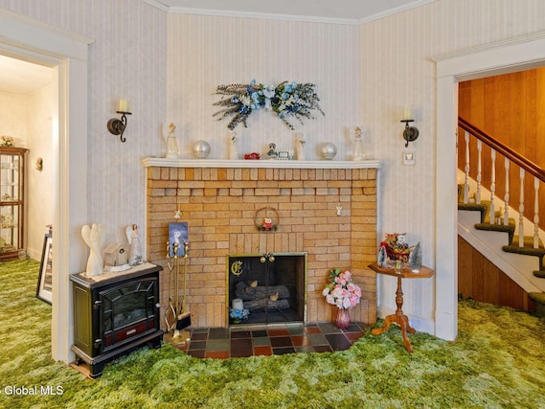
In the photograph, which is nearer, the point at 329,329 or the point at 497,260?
the point at 329,329

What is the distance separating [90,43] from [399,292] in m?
3.11

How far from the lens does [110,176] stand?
103 inches

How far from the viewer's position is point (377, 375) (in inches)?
87.2

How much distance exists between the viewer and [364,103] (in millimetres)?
3185

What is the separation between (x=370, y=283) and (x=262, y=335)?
3.61ft

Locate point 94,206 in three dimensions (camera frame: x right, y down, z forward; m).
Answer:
(-1.37, 0.01, 2.52)

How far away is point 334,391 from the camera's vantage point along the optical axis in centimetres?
205

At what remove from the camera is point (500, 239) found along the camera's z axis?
3.50 metres

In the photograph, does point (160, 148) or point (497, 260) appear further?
point (497, 260)

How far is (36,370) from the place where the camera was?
7.43ft

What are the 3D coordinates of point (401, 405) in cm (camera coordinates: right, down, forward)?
(76, 118, 192)

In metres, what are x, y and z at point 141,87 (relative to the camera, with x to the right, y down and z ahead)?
(-1.12, -1.00, 2.79)

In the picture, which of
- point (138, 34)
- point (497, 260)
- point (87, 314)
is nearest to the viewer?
point (87, 314)

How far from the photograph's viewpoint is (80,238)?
8.01ft

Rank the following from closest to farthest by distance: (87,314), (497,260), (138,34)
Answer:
(87,314), (138,34), (497,260)

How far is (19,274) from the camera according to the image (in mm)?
4483

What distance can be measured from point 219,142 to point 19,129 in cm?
448

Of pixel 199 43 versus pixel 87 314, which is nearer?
pixel 87 314

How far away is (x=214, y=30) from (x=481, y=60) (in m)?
2.28

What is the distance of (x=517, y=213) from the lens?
4.12 m

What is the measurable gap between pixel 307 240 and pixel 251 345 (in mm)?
1040

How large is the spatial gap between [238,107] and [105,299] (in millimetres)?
1910
